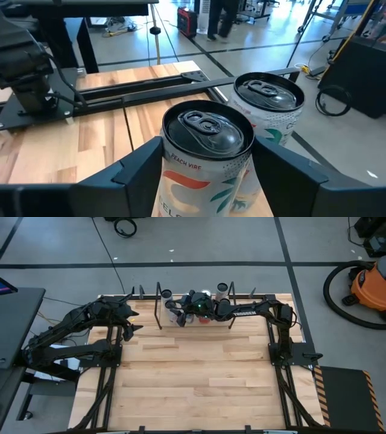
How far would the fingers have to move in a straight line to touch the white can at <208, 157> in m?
0.016 m

